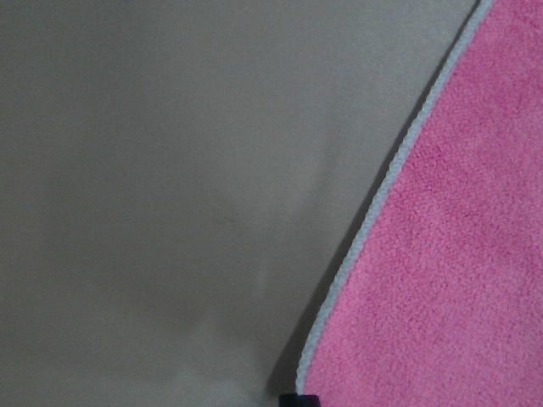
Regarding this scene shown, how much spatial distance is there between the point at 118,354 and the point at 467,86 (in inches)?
7.57

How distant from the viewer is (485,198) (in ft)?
0.60

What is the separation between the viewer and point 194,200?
159 millimetres

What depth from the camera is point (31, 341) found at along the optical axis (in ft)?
0.48

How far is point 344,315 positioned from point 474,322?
64mm

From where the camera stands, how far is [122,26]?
15.1cm

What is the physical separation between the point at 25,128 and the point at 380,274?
153 millimetres

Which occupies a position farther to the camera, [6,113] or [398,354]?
[398,354]

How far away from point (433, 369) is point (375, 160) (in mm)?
97

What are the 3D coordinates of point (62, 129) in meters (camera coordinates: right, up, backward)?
(-0.078, 0.028, -0.147)

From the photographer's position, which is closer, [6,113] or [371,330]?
[6,113]

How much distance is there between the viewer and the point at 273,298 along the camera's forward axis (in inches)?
6.56

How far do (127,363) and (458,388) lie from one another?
14.6 centimetres

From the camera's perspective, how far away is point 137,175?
6.05 inches

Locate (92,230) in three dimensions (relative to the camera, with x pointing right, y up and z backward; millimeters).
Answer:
(-69, -10, -151)

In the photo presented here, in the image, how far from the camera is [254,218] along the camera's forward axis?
0.538 feet

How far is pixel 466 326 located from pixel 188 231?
13.2 cm

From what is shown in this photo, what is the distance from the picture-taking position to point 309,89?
16.8 centimetres

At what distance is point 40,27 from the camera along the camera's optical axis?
14.4cm

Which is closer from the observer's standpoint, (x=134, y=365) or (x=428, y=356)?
(x=134, y=365)

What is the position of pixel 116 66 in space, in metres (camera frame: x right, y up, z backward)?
(-0.059, 0.053, -0.151)
